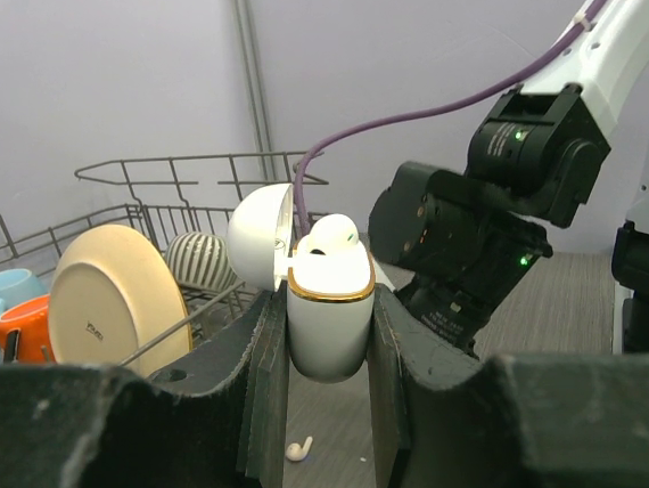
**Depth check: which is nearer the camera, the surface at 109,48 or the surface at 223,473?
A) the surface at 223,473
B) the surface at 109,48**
A) the surface at 223,473

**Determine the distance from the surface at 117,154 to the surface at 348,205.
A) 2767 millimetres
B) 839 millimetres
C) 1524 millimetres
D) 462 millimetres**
D) 462 millimetres

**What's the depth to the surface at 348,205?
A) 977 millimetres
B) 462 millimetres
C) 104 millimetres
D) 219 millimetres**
A) 977 millimetres

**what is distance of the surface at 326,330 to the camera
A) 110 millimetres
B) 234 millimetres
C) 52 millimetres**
A) 110 millimetres

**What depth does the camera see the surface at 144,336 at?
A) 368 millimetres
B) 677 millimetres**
A) 368 millimetres

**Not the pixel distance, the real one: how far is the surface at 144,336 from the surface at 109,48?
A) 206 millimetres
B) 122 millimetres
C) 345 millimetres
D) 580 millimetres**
D) 580 millimetres

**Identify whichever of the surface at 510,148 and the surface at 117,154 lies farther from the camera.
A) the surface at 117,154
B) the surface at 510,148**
A) the surface at 117,154

